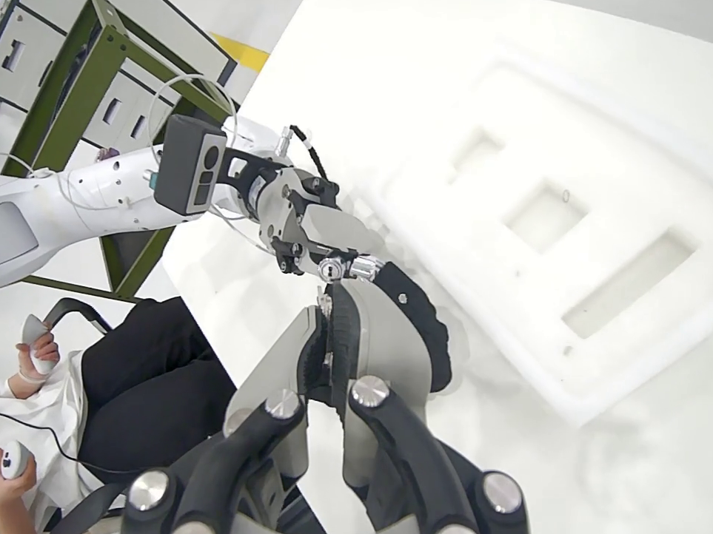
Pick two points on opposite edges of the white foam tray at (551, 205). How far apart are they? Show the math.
Actual size ≈ 21.3 cm
Edges: (472, 316), (671, 130)
Size in the image = √((671 - 472)² + (316 - 130)²) = 272 px
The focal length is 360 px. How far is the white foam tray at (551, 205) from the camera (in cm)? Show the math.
Depth = focal length · actual size / size in the image = 360 · 21.3 / 272 = 28.2 cm
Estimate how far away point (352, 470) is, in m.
0.09
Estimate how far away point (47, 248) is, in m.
0.42
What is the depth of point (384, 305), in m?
0.11
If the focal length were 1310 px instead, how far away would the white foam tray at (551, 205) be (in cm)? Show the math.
Depth = focal length · actual size / size in the image = 1310 · 21.3 / 272 = 102.6 cm
